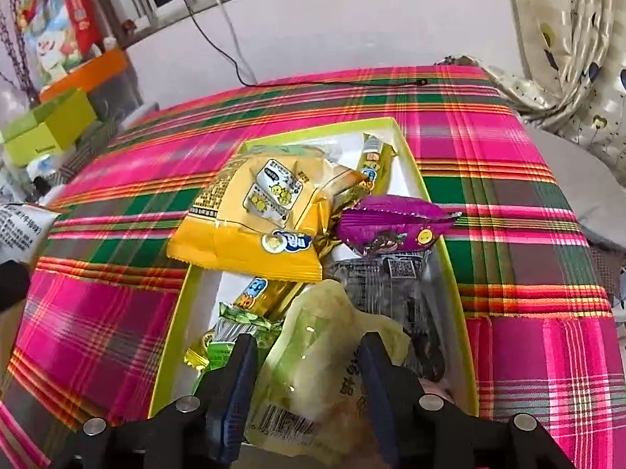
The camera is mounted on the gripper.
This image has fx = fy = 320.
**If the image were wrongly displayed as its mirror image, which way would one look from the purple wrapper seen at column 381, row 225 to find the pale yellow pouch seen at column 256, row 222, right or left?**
right

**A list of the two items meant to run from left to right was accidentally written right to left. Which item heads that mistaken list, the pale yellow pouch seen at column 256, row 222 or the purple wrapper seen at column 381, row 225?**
the purple wrapper

